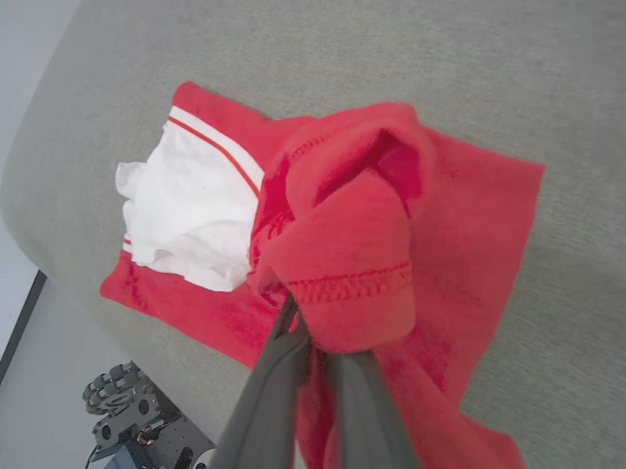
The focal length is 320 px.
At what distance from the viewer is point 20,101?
2.315 feet

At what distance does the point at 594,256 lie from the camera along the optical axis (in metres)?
0.15

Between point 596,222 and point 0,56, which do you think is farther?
point 0,56

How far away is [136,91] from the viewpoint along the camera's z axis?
12.81 inches

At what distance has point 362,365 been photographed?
0.224ft

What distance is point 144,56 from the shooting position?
0.33 metres

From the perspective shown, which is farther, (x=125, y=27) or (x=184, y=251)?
(x=125, y=27)

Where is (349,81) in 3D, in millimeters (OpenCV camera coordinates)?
(25, -106, 223)

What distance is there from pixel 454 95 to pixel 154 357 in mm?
313

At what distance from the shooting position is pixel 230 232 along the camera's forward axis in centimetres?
21.5

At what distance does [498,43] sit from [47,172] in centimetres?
47.8

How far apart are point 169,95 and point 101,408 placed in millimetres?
517

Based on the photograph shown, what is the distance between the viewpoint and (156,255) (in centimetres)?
24.3

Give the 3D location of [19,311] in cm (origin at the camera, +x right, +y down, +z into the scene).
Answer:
(-82.8, 21.6, 88.3)

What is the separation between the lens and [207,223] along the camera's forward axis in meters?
0.22

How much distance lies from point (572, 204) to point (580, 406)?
0.10 m

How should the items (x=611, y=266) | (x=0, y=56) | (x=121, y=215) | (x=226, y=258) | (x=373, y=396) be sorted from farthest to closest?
(x=0, y=56), (x=121, y=215), (x=226, y=258), (x=611, y=266), (x=373, y=396)

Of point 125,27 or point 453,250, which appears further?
point 125,27

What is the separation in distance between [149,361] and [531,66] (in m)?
0.36

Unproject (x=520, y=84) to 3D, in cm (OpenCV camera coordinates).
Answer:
(11.8, -8.6, 18.0)

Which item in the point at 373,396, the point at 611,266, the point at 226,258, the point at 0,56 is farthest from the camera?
the point at 0,56

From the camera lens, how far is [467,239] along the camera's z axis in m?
0.16

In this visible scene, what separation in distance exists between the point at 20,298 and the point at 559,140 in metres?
1.20
